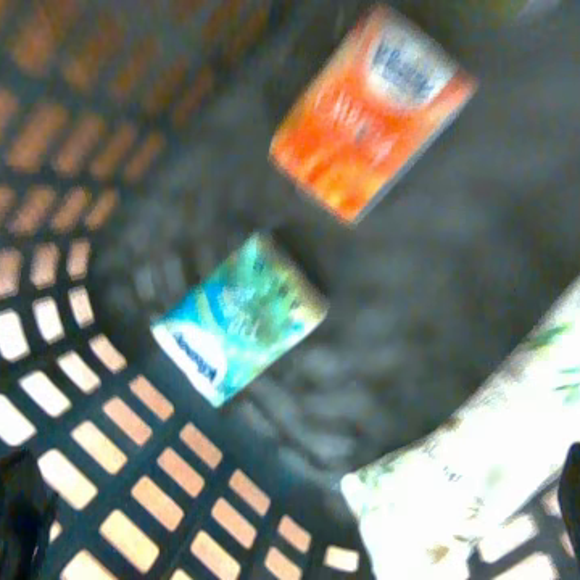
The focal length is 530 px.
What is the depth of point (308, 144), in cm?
22.8
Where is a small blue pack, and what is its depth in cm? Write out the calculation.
Pixel: (242, 314)
Opposite edges: (182, 372), (297, 269)
Apparent size = sqrt((297 - 182)^2 + (372 - 269)^2) = 154 px
Real size ≈ 7.7 cm
Depth = focal length * real size / apparent size = 530 * 7.7 / 154 = 26.5 cm
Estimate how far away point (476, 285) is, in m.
0.252
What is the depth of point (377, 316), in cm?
26.4
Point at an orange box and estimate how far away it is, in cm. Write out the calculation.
Pixel: (369, 110)
Opposite edges: (319, 73), (416, 158)
Apparent size = sqrt((416 - 319)^2 + (158 - 73)^2) = 129 px
Real size ≈ 5.5 cm
Depth = focal length * real size / apparent size = 530 * 5.5 / 129 = 22.6 cm
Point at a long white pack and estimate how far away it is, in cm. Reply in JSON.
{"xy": [546, 405], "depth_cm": 20.9}
